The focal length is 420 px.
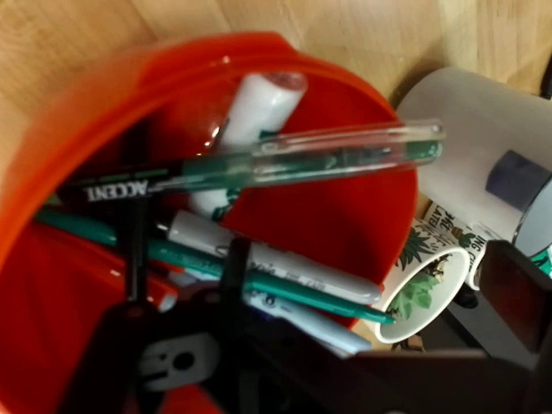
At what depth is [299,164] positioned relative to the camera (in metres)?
0.125

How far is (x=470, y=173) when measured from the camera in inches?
7.71

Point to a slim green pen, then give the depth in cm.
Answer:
(324, 302), 14.9 cm

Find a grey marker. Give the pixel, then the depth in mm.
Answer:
[315,279], 149 mm

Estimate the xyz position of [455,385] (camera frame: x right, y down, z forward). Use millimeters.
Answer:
(37, 36, 85)

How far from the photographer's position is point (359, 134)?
0.411ft

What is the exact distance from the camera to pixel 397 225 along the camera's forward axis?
16.8 cm

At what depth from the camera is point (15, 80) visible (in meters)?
0.143

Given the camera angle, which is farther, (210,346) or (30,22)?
(30,22)

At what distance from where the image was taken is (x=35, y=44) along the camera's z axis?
0.460 ft

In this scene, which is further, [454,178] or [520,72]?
[520,72]

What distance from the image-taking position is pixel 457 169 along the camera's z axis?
201 millimetres

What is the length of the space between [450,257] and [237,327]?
0.235m

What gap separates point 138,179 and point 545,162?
0.162 metres

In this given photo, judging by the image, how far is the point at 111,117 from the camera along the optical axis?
0.283 feet

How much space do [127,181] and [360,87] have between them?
0.076 metres

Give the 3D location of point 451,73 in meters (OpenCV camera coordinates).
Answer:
(0.095, -0.073, 0.226)

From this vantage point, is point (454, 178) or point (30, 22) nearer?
point (30, 22)

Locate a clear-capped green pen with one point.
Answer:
(313, 164)

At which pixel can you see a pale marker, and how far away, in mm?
(318, 326), 152 mm

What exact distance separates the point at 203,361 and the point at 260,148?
0.062 metres

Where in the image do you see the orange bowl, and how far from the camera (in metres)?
(325, 212), 0.193 metres
